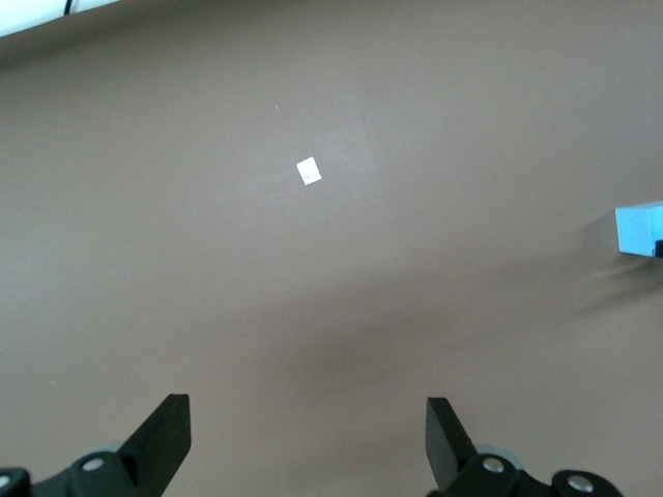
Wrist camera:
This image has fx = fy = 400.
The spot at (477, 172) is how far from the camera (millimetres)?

I'd say 530 millimetres.

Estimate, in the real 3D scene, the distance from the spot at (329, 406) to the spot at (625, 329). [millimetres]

Around 426 millimetres, point to point.

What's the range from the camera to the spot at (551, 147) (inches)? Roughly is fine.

Depth: 21 inches.

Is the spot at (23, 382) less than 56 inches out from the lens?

Yep

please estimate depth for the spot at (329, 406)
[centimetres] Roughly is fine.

Approximately 57 centimetres.

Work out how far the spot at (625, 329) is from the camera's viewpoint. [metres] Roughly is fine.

The depth is 0.55 metres.

